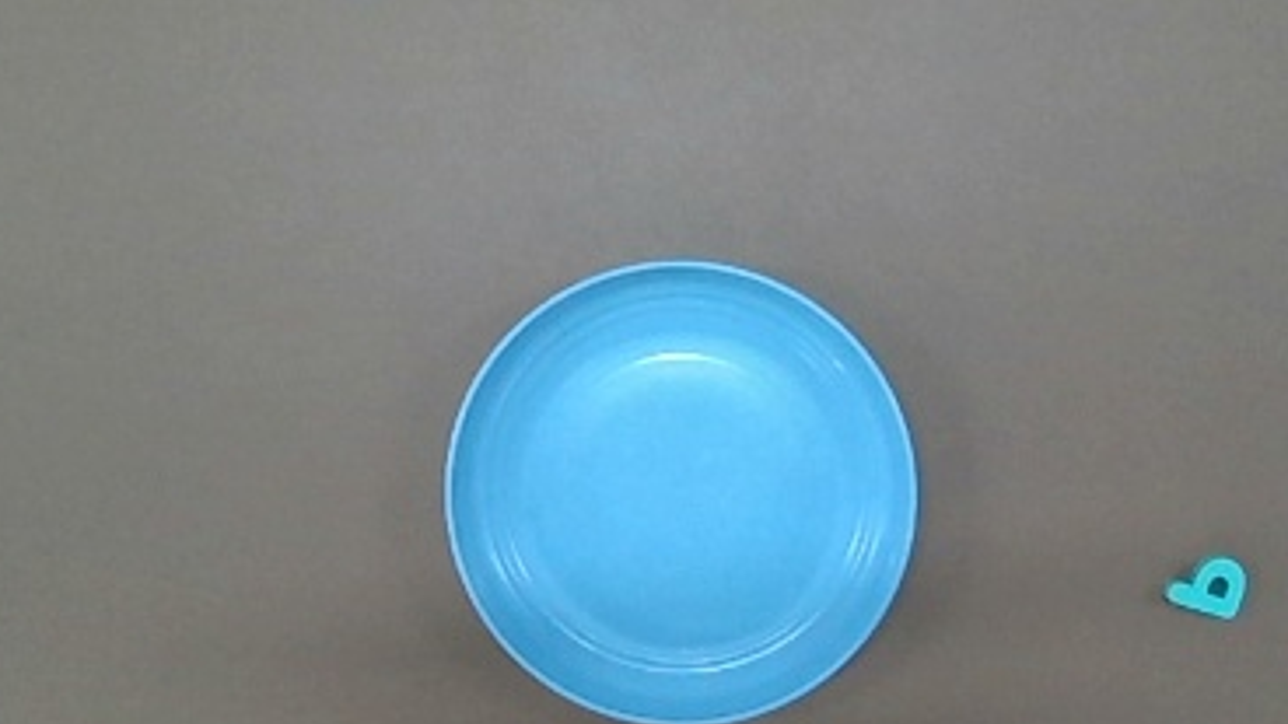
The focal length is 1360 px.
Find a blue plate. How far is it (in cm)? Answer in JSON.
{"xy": [680, 491], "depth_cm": 58.8}
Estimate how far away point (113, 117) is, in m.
0.59
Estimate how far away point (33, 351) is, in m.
0.60
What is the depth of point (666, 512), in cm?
58.9
